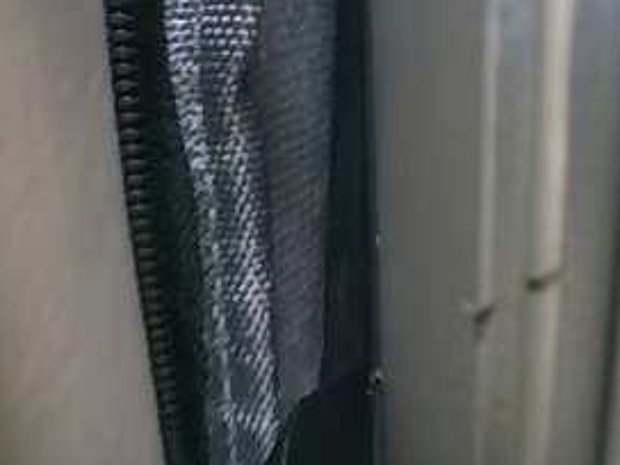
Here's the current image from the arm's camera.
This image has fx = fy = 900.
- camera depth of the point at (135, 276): 9 cm.
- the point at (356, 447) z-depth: 7 cm.
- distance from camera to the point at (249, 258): 9 cm.
